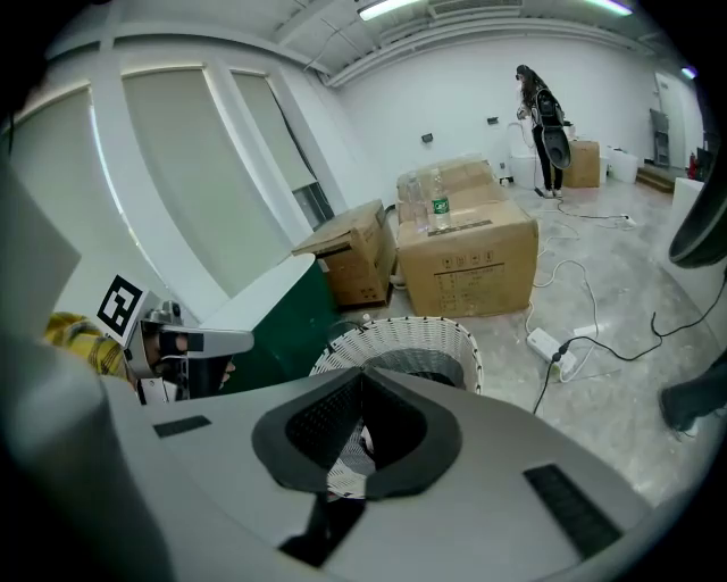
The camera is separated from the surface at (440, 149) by 222.1 centimeters.
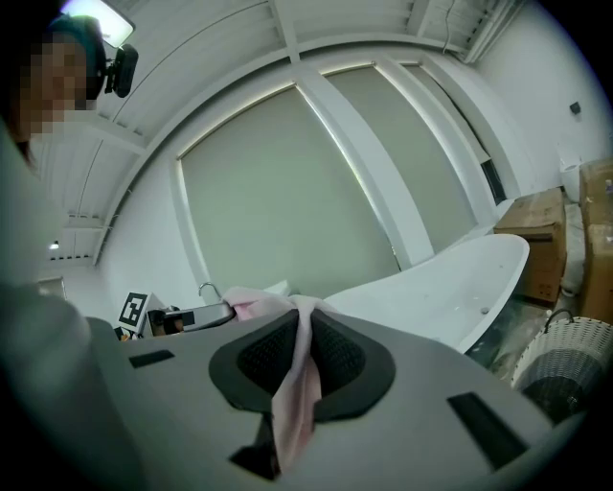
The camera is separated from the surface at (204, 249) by 117.5 centimeters.
